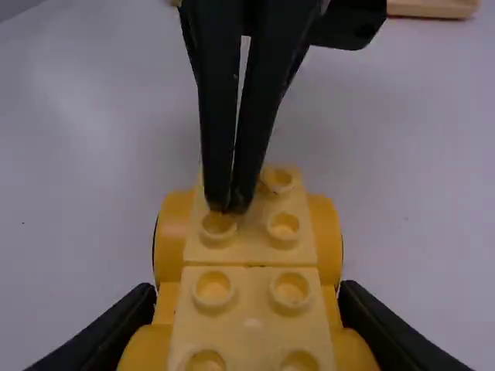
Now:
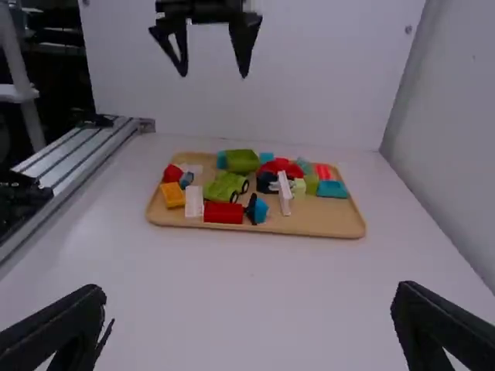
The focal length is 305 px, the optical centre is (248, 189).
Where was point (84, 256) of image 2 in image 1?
[81, 22]
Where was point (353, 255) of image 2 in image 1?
[465, 26]
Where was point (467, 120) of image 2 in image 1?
out of view
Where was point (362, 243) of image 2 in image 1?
[473, 18]
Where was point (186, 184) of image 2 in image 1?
out of view
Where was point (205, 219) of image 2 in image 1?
out of view
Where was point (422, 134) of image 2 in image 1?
out of view
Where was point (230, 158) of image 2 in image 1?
out of view
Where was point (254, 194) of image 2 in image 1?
out of view
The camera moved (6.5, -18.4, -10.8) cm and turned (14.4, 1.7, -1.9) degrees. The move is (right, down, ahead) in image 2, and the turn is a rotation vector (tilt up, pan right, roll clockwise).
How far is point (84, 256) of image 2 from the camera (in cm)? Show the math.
Same point in image 1: (81, 22)
Lens distortion: small
With the camera's turn undone = (81, 22) rotated by (-14.4, -1.7, 1.9) degrees = (90, 105)
Parallax in y = 105 - 256 = -151 px
Pixels from centre = 105 - 189 = -84 px
Depth = (focal length * move down - pixels from centre * move ahead) / parallax = (305 * (-18.4) - (-84) * (-10.8)) / (-151) = (-5612 - 907.2) / (-151) = -6519.2 / (-151) = 43.2 cm
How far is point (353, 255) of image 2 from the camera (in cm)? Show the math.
Same point in image 1: (465, 26)
Lens distortion: small
With the camera's turn undone = (465, 26) rotated by (-14.4, -1.7, 1.9) degrees = (437, 123)
Parallax in y = 123 - 255 = -132 px
Pixels from centre = 123 - 189 = -66 px
Depth = (focal length * move down - pixels from centre * move ahead) / parallax = (305 * (-18.4) - (-66) * (-10.8)) / (-132) = (-5612 - 712.8) / (-132) = -6324.8 / (-132) = 47.9 cm
